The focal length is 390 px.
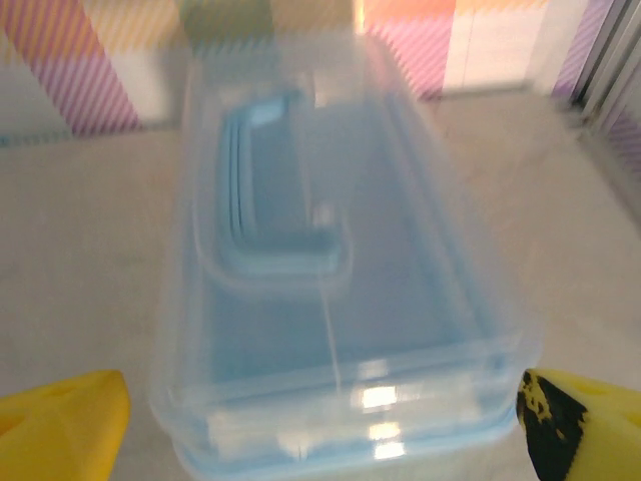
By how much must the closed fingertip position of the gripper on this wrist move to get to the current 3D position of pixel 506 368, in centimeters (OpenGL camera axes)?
(11.8, -4.4, -15.3)

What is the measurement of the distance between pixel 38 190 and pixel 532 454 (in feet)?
1.52

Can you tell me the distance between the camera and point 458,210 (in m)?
0.33

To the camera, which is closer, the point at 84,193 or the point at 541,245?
the point at 541,245

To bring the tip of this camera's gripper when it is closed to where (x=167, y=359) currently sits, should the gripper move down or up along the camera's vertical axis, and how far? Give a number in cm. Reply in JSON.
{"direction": "down", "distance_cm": 4.6}

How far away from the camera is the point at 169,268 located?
0.32m

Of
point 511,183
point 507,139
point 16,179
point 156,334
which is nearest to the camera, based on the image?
point 156,334

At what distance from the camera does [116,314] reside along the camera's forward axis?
0.30 metres

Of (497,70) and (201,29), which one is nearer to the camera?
(201,29)

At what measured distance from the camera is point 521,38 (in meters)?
0.40

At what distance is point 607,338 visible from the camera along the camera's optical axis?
9.96 inches

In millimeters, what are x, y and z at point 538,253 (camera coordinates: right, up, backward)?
(169, -8, -296)

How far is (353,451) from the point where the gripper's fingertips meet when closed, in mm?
159

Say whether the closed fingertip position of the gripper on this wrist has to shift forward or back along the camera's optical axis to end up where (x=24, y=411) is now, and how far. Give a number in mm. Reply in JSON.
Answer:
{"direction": "back", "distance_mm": 22}

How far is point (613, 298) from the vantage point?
0.882ft

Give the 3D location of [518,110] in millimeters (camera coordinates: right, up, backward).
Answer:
(209, 135, -403)

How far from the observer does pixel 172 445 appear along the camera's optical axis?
0.778ft

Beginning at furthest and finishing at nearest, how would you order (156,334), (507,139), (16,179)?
(16,179) > (507,139) > (156,334)

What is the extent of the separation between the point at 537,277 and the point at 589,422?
24.2 centimetres

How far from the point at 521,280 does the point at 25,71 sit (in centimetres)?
51.5

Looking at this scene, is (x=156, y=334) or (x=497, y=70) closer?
(x=156, y=334)

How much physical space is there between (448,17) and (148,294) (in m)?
0.38

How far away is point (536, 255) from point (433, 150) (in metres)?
0.14

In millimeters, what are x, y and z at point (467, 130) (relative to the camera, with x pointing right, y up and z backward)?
(150, 110, -389)

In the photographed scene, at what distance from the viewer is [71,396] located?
75 mm

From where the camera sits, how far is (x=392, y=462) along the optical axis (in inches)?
8.74
